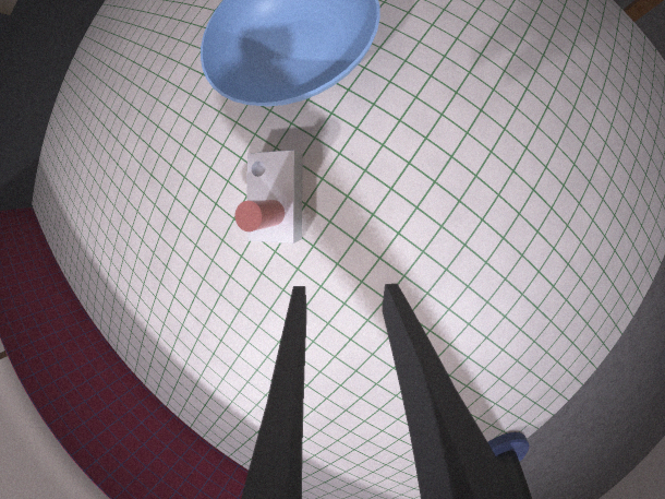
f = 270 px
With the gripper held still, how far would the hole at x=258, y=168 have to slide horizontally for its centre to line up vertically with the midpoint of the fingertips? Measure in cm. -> 14
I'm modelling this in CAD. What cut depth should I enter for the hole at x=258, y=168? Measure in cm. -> 1
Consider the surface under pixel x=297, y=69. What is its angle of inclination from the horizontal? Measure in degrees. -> 1
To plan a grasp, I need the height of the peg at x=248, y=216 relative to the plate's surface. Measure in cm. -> 5
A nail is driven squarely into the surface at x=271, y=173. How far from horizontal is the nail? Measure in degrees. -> 90
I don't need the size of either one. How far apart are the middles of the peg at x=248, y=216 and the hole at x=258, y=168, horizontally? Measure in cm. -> 5
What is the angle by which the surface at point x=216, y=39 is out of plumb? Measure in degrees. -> 24
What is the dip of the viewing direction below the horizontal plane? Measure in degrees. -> 74
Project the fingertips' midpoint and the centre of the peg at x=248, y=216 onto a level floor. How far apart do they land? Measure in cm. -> 10
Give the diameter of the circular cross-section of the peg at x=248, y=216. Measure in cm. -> 3
